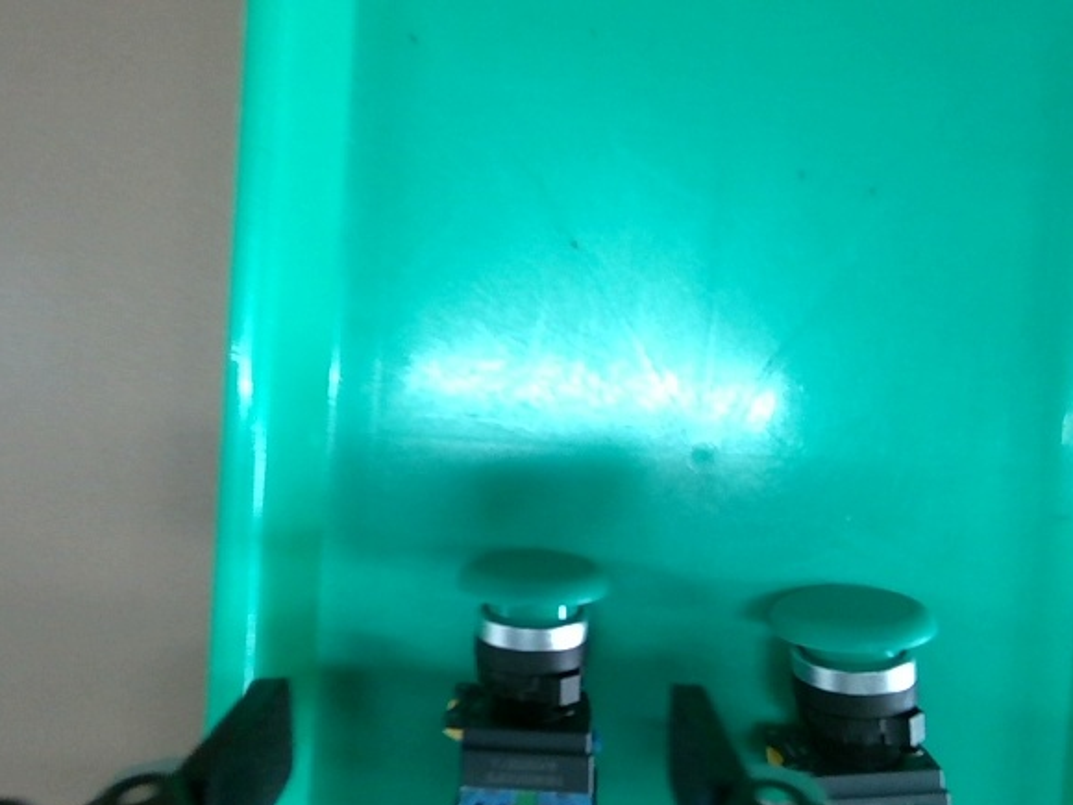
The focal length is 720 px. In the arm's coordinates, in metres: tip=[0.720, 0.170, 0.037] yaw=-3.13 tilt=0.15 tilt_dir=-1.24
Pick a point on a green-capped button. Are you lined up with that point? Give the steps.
Green-capped button: pixel (526, 720)
Where the gripper would land: (491, 690)
Offset right in the image ≈ 0.008 m
Offset up in the image ≈ -0.008 m
Image right, in the arm's axes = (cos(yaw), sin(yaw)) = (cos(-3.13), sin(-3.13)) = (-1.000, -0.012)
Image up, in the arm's axes = (-sin(yaw), cos(yaw)) = (0.012, -1.000)
Move = offset right · image right + offset up · image up = 0.008 · (-1.000, -0.012) + (-0.008) · (0.012, -1.000) = (-0.008, 0.008) m
Target = tip + move = (0.720, 0.170) + (-0.008, 0.008) = (0.712, 0.178) m
Length of the move = √((-0.008)² + 0.008²) = 0.011 m
Lined up (within 0.02 m)? 0.011 < 0.02, so yes
